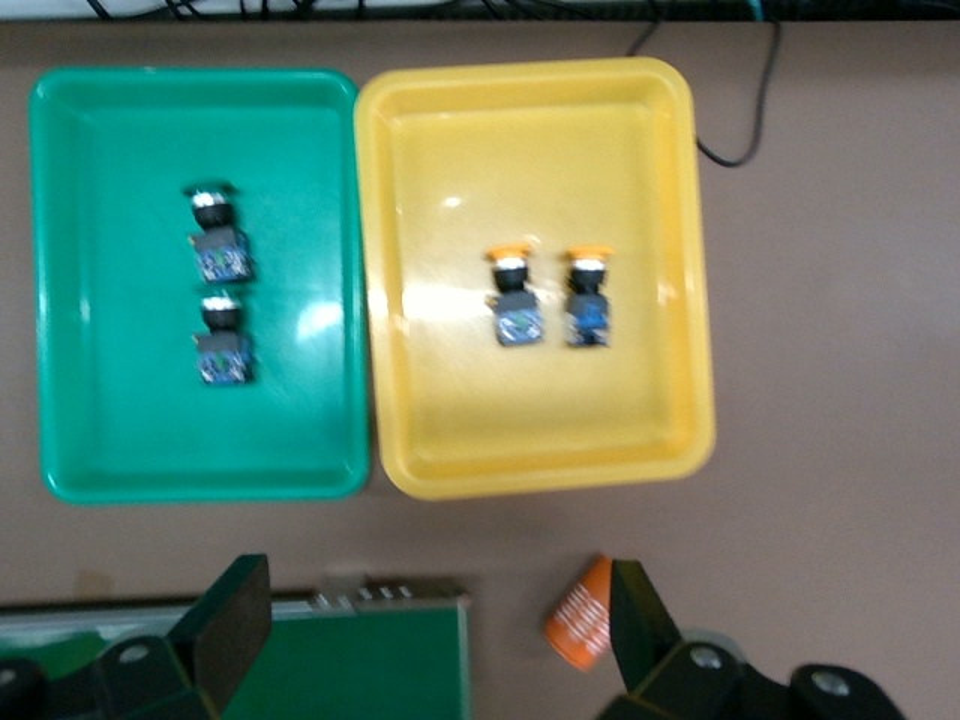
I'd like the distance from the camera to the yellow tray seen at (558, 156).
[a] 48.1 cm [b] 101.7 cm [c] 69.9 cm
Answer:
[a]
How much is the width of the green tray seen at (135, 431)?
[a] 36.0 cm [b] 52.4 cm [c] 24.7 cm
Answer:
[c]
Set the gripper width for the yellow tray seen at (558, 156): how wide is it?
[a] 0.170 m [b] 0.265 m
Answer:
[b]
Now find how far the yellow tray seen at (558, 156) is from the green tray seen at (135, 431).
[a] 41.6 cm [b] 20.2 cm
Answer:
[a]
